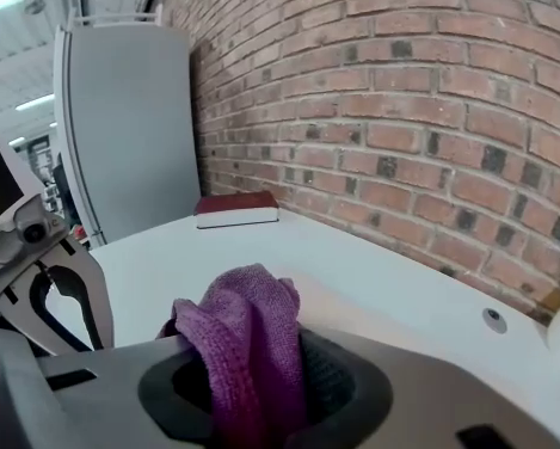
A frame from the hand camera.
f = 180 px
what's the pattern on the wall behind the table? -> It's reddish brick in rows with pale mortar lines and some darker bricks mixed in.
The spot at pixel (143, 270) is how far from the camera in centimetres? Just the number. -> 29.5
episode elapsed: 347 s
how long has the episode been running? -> It's been running for 347 s.
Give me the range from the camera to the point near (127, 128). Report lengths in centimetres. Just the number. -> 53.3
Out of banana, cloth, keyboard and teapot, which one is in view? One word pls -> Cloth
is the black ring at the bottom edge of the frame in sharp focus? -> No, the black ring looks blurry.
